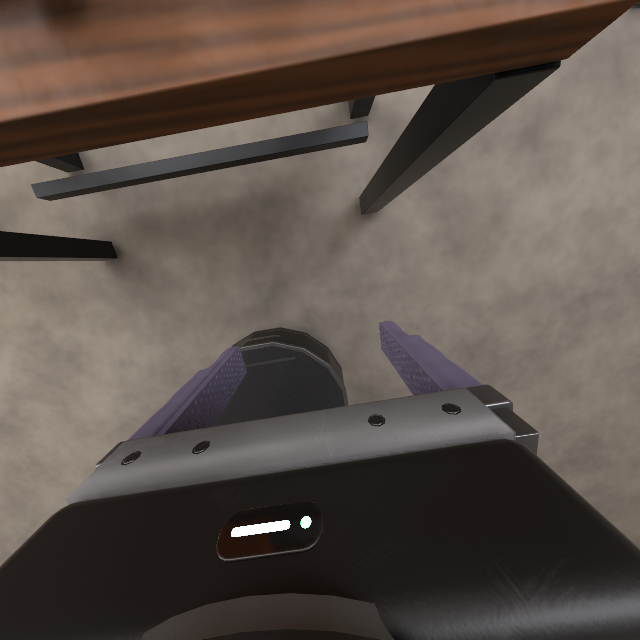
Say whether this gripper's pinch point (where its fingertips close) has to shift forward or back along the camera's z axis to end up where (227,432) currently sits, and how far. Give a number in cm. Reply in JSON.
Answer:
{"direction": "back", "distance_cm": 11.4}

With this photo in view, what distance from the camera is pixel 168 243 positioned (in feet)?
3.195

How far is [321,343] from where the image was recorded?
101.4 cm

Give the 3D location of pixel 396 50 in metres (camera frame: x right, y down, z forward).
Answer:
(0.063, -0.224, 0.191)

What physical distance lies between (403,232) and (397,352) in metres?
0.973

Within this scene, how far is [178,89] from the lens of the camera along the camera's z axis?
192 mm

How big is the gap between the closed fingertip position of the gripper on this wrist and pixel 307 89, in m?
0.242

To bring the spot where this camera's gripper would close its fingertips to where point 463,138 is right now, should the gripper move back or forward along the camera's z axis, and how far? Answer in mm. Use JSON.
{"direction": "forward", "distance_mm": 191}

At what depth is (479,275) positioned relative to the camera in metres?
1.028

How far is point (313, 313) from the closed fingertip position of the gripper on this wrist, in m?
0.877

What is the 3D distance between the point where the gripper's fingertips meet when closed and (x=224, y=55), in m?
0.246

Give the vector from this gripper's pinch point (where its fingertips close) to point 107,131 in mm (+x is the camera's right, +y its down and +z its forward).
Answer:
(-202, -208, 42)

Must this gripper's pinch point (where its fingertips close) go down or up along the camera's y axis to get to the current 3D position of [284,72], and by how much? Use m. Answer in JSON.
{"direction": "up", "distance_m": 0.230}

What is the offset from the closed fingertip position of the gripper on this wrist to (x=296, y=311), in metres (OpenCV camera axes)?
(-0.101, -0.061, 0.872)

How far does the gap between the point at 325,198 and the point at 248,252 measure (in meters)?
0.392

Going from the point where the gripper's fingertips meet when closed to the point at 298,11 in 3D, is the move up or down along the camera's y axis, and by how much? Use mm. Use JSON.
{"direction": "up", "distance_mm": 263}

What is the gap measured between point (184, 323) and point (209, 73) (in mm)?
1047

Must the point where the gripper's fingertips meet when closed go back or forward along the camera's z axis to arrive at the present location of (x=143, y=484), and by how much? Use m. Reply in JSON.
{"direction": "back", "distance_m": 0.127}

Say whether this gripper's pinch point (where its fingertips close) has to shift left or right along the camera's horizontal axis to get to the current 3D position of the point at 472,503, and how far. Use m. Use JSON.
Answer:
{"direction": "right", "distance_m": 0.034}

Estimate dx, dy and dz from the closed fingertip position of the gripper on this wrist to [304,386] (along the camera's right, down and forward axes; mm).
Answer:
(-52, 230, 689)
